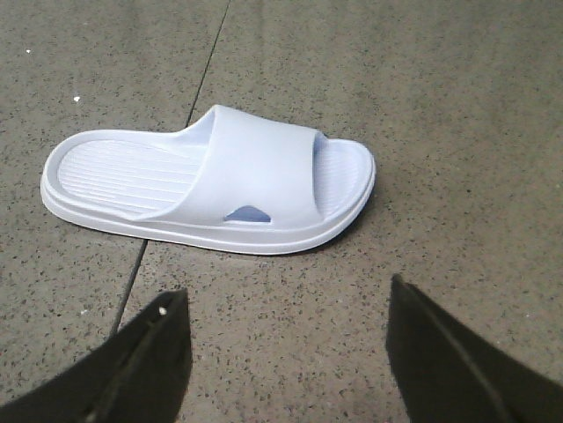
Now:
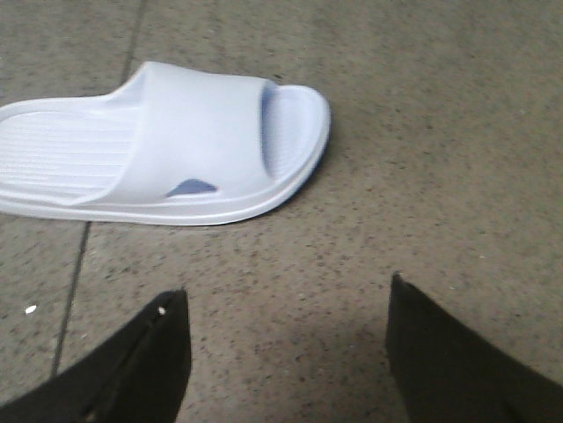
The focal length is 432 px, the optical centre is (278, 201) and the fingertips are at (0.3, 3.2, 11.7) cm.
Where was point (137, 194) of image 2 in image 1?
[197, 214]
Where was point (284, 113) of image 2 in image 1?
[332, 162]
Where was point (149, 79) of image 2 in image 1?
[216, 119]
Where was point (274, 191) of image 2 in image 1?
[323, 228]
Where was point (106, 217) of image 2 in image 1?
[164, 236]
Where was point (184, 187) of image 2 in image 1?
[240, 213]
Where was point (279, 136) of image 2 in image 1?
[328, 182]
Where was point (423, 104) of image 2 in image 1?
[462, 170]
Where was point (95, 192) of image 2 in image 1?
[157, 211]
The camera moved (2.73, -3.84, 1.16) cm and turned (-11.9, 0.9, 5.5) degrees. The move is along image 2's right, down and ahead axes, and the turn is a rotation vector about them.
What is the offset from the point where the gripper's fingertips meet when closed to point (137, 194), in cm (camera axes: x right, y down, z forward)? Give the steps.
Match in image 1: (197, 214)
Lens distortion: small
Corrected for the turn = (197, 214) rotated by (11.9, -0.9, -5.5) degrees = (186, 132)
Disparity in y = 132 - 194 = -62 px
Pixels from centre = 132 - 201 = -69 px
Depth = (focal length * move down - pixels from centre * move ahead) / disparity = (432 * (-3.84) - (-69) * 1.16) / (-62) = (-1658.88 - (-80.04)) / (-62) = -1578.84 / (-62) = 25.5 cm
Right of the camera = (x - centre x) * depth / focal length = (137 - 278) * 25.5 / 432 = -8.3 cm
Down from the camera = (y - centre y) * depth / focal length = (194 - 201) * 25.5 / 432 = -0.4 cm
Offset = (right, down, depth) - fingertips = (-8.3, -0.4, 25.5) - (0.3, 3.2, 11.7) = (-8.6, -3.6, 13.8) cm
Would closing now pinch that exact spot? no
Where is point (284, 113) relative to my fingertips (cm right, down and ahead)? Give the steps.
Match in image 1: (332, 162)
Lens distortion: small
Corrected for the turn = (332, 162) rotated by (11.9, -0.9, -5.5) degrees = (319, 64)
Disparity in y = 64 - 113 = -49 px
Pixels from centre = 64 - 201 = -137 px
Depth = (focal length * move down - pixels from centre * move ahead) / disparity = (432 * (-3.84) - (-137) * 1.16) / (-49) = (-1658.88 - (-158.92)) / (-49) = -1499.96 / (-49) = 30.6 cm
Right of the camera = (x - centre x) * depth / focal length = (284 - 278) * 30.6 / 432 = 0.4 cm
Down from the camera = (y - centre y) * depth / focal length = (113 - 201) * 30.6 / 432 = -6.2 cm
Offset = (right, down, depth) - fingertips = (0.4, -6.2, 30.6) - (0.3, 3.2, 11.7) = (0.1, -9.4, 18.9) cm
Would closing now pinch that exact spot? no
